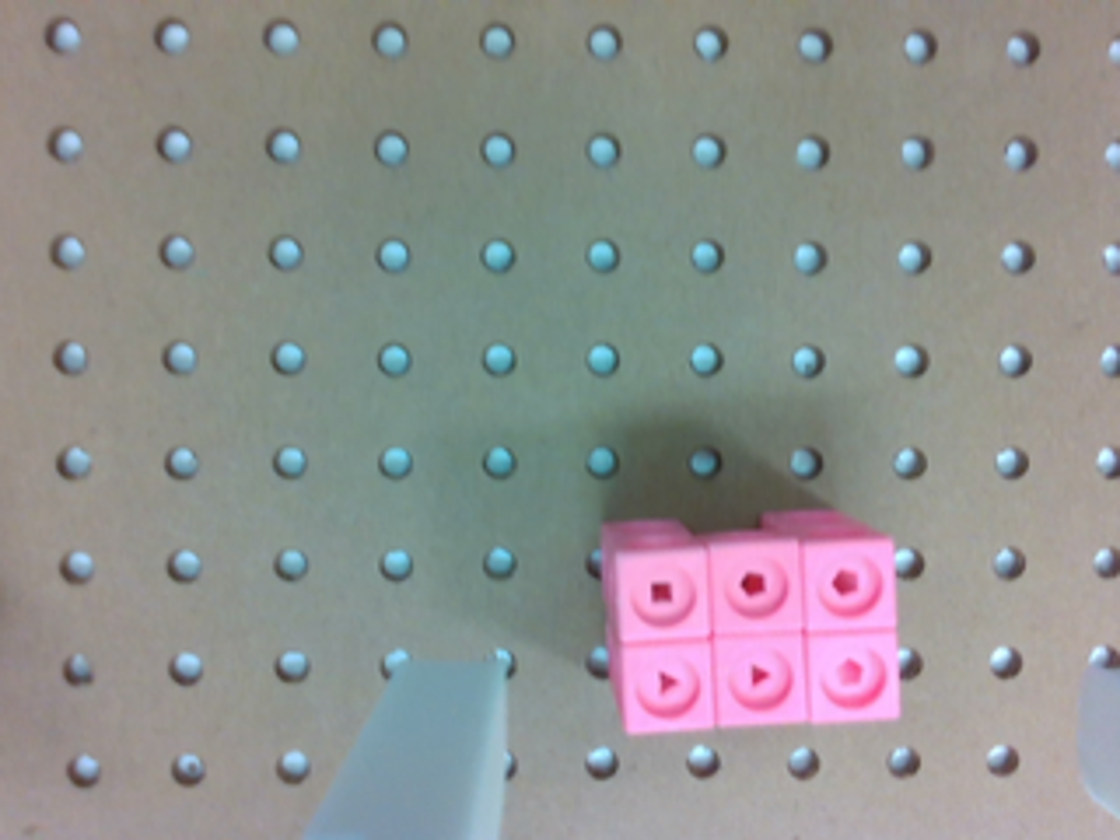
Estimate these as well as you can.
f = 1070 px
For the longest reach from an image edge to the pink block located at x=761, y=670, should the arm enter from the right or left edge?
left

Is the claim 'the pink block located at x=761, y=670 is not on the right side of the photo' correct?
no

